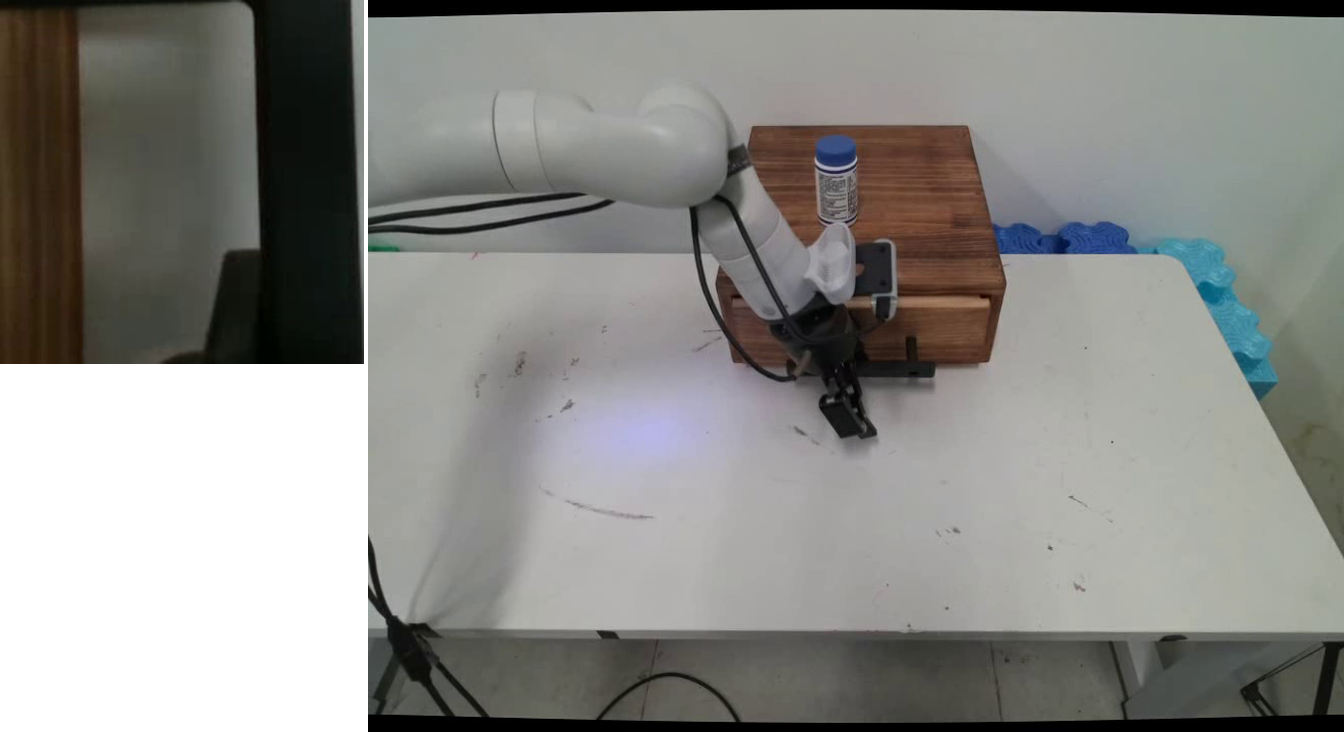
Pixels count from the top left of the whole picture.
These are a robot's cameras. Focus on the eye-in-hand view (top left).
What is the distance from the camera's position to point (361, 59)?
0.213 meters

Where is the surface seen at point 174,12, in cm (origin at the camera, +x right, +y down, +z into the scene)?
(-0.2, -3.2, 21.8)

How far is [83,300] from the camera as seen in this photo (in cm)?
22.0

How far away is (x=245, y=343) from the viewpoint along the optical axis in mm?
147

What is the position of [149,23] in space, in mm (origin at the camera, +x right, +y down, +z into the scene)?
(-6, -30, 220)

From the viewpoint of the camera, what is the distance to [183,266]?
0.710 ft

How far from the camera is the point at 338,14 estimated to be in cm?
15.5

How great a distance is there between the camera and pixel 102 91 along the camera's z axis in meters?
0.221

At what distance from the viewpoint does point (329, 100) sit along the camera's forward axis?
6.08 inches

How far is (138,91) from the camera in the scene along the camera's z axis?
0.722 ft

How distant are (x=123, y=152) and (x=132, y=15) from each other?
0.026 metres

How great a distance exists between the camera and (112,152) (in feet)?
0.723

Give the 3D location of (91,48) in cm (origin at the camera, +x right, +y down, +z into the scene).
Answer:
(-1.7, -2.6, 22.2)
